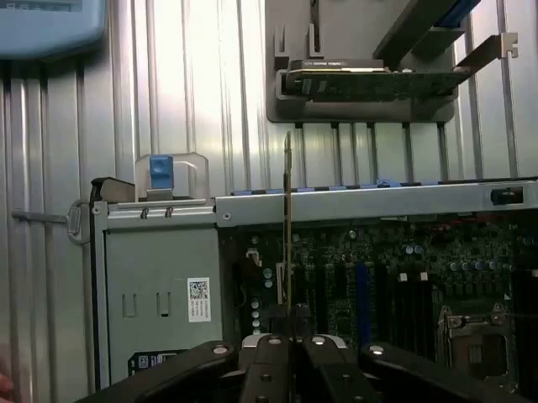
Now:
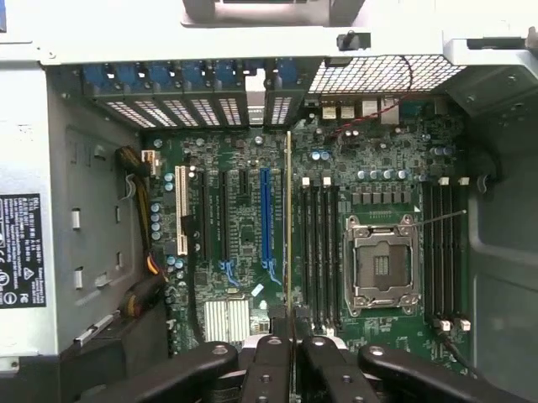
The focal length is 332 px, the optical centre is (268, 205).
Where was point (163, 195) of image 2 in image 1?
[262, 291]
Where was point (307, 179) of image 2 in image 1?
[404, 275]
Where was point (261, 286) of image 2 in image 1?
hidden
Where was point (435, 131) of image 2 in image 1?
[522, 222]
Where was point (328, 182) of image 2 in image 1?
[425, 278]
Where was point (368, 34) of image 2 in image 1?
[520, 189]
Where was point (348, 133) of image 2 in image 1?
[440, 228]
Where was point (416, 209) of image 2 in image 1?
[506, 297]
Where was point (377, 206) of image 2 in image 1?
[469, 296]
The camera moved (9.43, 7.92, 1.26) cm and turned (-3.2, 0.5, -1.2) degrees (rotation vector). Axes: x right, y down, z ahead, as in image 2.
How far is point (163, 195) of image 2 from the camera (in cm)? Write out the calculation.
Same point in image 1: (262, 291)
Lens distortion: small
With the camera's turn undone = (262, 291) rotated by (3.2, -0.5, 1.2) degrees = (258, 271)
Parallax in x = 258 - 163 = 95 px
Pixels from centre = 258 - 268 = -10 px
Depth = (focal length × move right - pixels from centre × move ahead) / parallax = (332 × 9.43 - (-10) × 1.26) / 95 = (3130.76 - (-12.6)) / 95 = 3143.36 / 95 = 33.1 cm
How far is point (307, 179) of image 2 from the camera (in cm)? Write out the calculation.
Same point in image 1: (404, 275)
Lens distortion: small
With the camera's turn undone = (404, 275) rotated by (3.2, -0.5, 1.2) degrees = (398, 258)
Parallax in x = 398 - 307 = 91 px
Pixels from centre = 398 - 268 = 130 px
Depth = (focal length × move right - pixels from centre × move ahead) / parallax = (332 × 9.43 - 130 × 1.26) / 91 = (3130.76 - 163.8) / 91 = 2966.96 / 91 = 32.6 cm
